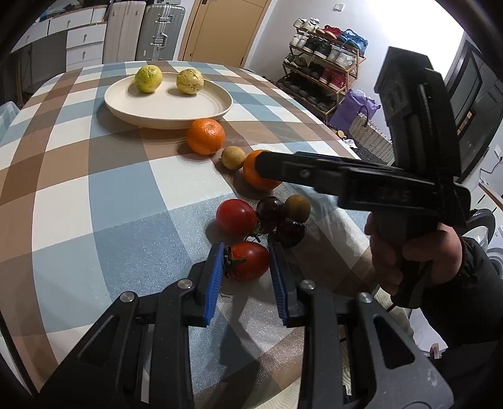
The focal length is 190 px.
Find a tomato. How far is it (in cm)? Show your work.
Pixel: (248, 261)
Edges: (247, 282), (249, 241)
Span in pixels = √((249 − 247)² + (282 − 241)²) = 41 px
True span ≈ 2.7 cm
Distance = focal length × true span ÷ span in pixels = 190 × 2.7 ÷ 41 = 12.5 cm
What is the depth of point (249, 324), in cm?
11.0
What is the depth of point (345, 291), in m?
0.15
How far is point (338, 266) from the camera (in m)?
0.17
